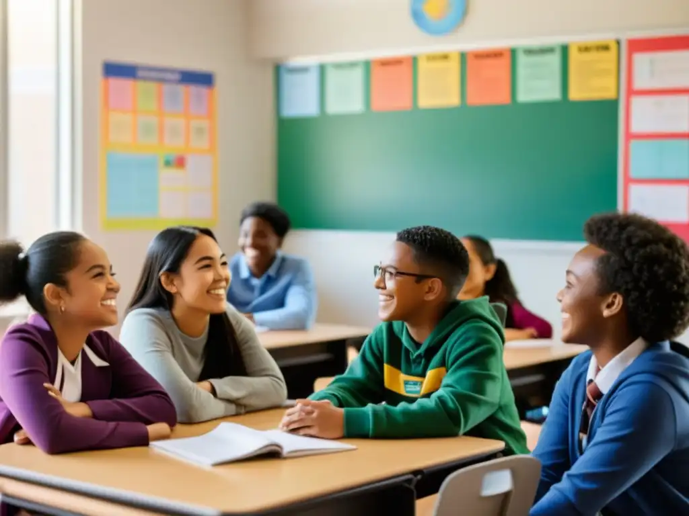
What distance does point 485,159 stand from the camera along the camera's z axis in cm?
583

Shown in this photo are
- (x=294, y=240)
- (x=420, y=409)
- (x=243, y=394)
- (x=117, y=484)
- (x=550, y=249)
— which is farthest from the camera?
(x=294, y=240)

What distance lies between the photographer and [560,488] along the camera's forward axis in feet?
6.98

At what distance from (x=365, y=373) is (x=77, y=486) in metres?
0.94

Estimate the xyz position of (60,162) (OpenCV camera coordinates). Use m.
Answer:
(-1.58, -0.53, 5.84)

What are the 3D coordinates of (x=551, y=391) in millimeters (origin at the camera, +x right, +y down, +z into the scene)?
(865, 558, 4395)

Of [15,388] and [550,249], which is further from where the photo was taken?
[550,249]

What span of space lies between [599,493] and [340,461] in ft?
1.77

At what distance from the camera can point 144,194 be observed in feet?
20.2

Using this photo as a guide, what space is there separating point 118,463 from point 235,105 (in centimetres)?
461

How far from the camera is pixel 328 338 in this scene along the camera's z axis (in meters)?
4.75

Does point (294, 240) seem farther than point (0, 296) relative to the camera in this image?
Yes

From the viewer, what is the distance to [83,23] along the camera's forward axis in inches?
226

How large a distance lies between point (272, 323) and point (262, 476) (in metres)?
2.82

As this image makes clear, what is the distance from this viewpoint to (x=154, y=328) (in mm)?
2951

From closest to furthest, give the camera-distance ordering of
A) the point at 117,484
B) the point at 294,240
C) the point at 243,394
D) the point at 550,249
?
the point at 117,484 → the point at 243,394 → the point at 550,249 → the point at 294,240

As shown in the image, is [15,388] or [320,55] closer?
[15,388]

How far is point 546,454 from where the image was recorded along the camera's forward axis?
2359mm

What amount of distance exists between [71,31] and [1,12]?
0.43m

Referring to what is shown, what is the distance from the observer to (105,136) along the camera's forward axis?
593 centimetres

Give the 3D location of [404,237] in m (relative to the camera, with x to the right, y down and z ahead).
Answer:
(0.16, -0.05, 2.77)

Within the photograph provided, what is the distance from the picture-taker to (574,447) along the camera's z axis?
2.31m

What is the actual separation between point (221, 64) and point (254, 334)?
12.1 ft
